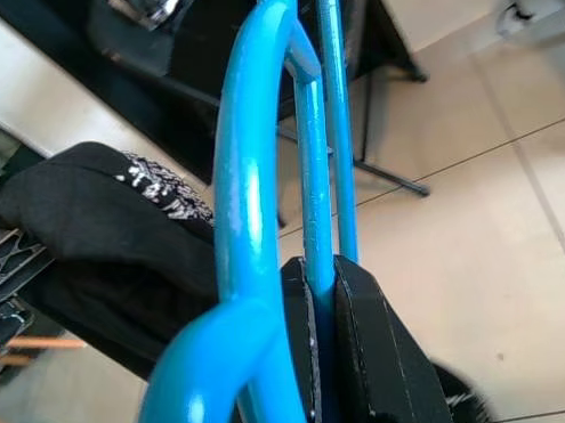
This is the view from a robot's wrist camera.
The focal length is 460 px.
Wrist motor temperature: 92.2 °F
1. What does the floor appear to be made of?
It appears to be made of smooth tiles.
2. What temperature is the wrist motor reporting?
92.2 °F
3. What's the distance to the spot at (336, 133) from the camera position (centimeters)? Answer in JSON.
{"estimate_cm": 12.4}
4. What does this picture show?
It shows a close view of shiny blue tubing in front of a light tiled floor, with dark fabric and black furniture around it.
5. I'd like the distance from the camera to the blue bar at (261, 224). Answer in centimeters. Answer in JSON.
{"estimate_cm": 5.7}
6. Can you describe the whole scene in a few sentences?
Glossy blue tubes rise through the middle of the view, with black gripper-like parts near the bottom. Dark fabric with a black and white patterned section is on the left, and black furniture with thin legs stands in the background. The floor is covered in pale tiles.
